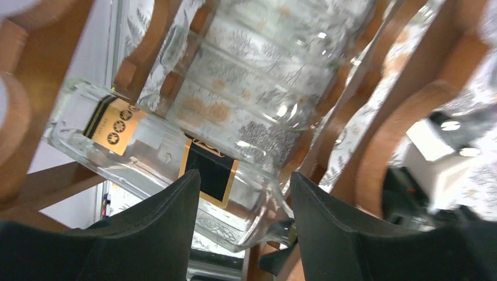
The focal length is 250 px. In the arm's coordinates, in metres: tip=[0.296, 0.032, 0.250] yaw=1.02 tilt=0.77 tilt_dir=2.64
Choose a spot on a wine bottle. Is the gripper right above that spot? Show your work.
Wine bottle: at (125, 143)
Spot straight below the gripper: (255, 139)
Gap right in the image ≈ -0.099 m
Gap up in the image ≈ 0.014 m
Image right, in the arm's axes = (cos(yaw), sin(yaw)) = (cos(1.02), sin(1.02)) = (0.523, 0.852)
Image up, in the arm's axes = (-sin(yaw), cos(yaw)) = (-0.852, 0.523)
Move = gap right × image right + gap up × image up = -0.099 × (0.523, 0.852) + 0.014 × (-0.852, 0.523) = (-0.064, -0.077) m
Target = tip + move = (0.296, 0.032) + (-0.064, -0.077) = (0.232, -0.045) m
Distance to move = √((-0.064)² + (-0.077)²) = 0.100 m
Lined up (within 0.02 m)? 0.100 ≥ 0.02, so no
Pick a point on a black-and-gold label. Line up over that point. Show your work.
Black-and-gold label: at (216, 165)
Spot straight below the gripper: (255, 139)
Gap right in the image ≈ -0.025 m
Gap up in the image ≈ -0.003 m
Image right, in the arm's axes = (cos(yaw), sin(yaw)) = (cos(1.02), sin(1.02)) = (0.523, 0.852)
Image up, in the arm's axes = (-sin(yaw), cos(yaw)) = (-0.852, 0.523)
Move = gap right × image right + gap up × image up = -0.025 × (0.523, 0.852) + (-0.003) × (-0.852, 0.523) = (-0.011, -0.023) m
Target = tip + move = (0.296, 0.032) + (-0.011, -0.023) = (0.285, 0.009) m
Distance to move = √((-0.011)² + (-0.023)²) = 0.025 m
Lined up to begin with (within 0.02 m)? 0.025 ≥ 0.02, so no
